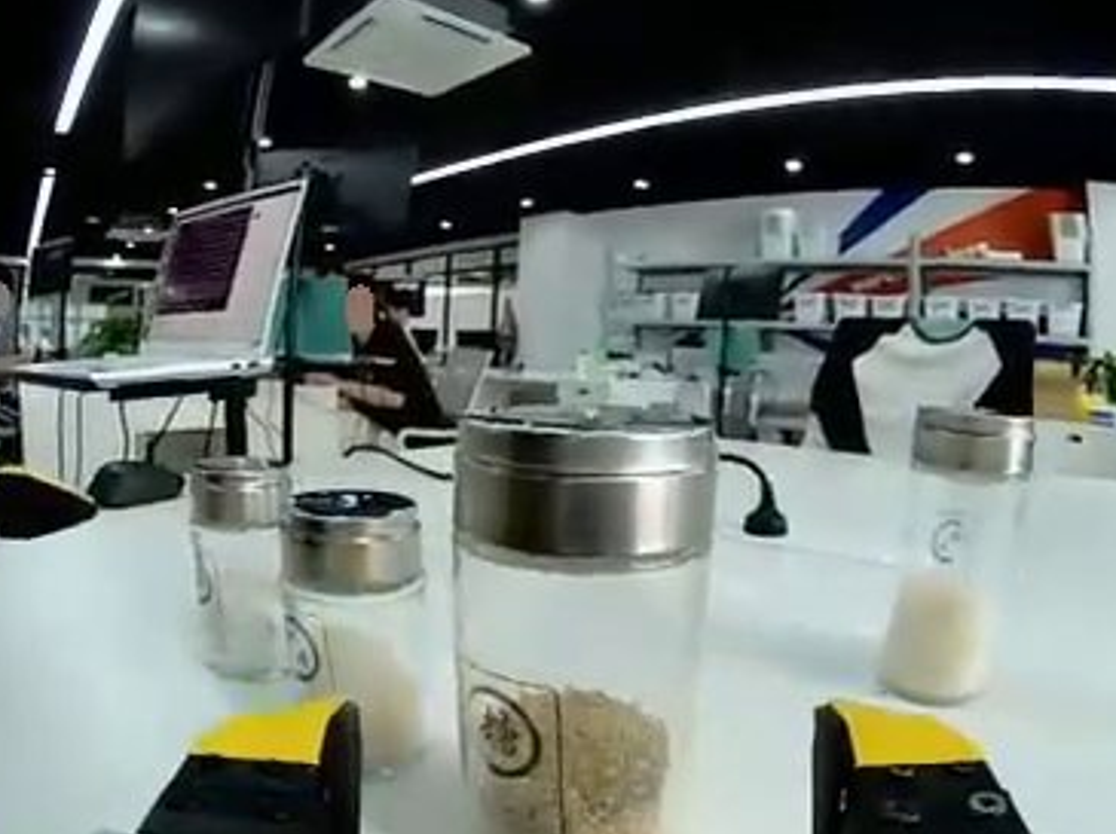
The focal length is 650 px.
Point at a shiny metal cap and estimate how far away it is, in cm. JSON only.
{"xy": [609, 484], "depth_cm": 11.0}
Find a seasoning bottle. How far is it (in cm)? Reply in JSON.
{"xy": [359, 633], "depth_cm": 16.9}
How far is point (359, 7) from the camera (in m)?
2.52
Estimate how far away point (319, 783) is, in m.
0.07
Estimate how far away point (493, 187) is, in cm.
591.2
